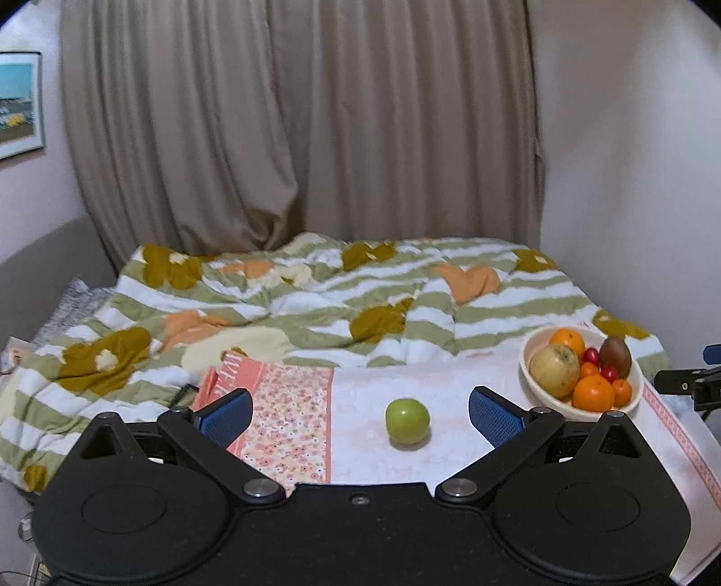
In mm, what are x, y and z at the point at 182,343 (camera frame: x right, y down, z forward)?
(-483, 77, 821)

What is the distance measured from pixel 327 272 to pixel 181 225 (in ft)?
2.369

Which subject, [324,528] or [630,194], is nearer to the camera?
[324,528]

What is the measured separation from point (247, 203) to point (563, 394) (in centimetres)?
130.2

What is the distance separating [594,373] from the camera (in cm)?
37.3

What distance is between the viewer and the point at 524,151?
4.142 ft

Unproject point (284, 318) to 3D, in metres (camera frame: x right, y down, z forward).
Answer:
(-0.222, 0.009, 0.958)

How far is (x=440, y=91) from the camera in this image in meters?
1.175

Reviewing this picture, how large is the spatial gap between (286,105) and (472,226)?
40.28 inches

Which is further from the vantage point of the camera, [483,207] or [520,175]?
[483,207]

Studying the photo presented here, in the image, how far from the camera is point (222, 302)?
987 mm

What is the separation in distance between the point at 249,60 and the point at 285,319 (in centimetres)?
102.8

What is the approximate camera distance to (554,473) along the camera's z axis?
60 mm

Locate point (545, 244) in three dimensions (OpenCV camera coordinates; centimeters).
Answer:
(85.2, -32.8, 137.5)

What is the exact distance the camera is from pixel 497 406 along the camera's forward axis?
115 mm

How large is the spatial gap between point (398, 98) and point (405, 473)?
4.540ft

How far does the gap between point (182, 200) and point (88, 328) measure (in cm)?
69.0

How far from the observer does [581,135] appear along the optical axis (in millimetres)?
925

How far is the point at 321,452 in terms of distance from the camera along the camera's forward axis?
1.197 ft

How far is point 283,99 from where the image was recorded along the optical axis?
1164 millimetres

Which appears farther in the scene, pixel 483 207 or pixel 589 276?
pixel 483 207

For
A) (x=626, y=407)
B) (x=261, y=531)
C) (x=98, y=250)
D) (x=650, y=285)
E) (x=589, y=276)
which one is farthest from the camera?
(x=98, y=250)

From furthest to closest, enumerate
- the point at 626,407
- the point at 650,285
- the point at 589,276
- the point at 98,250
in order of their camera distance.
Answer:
the point at 98,250 → the point at 589,276 → the point at 650,285 → the point at 626,407
